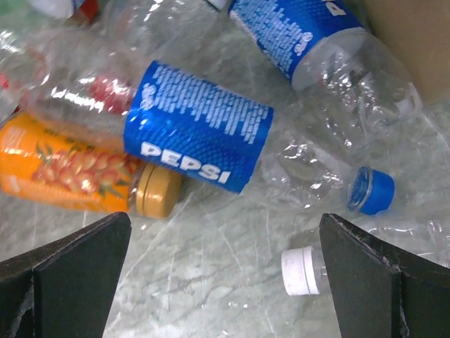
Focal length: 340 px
> From the camera's view, would pushing the white cap near [299, 279] on its left side make it slide toward the bottle near [64, 167]?
A) yes
B) no
B) no
> Suppose you trimmed away the left half of the picture. Would most of the white cap near [299, 279] remain?
A) no
B) yes
B) yes
> Sideways bump of the bottle near [64, 167] with the gripper: trailing edge is right or left, camera view?
A) right
B) left
A) right
> Scanning this photo from bottom to top, which do you reach first, the white cap near [299, 279] or the bottle near [64, 167]?
A) the bottle
B) the white cap
B) the white cap
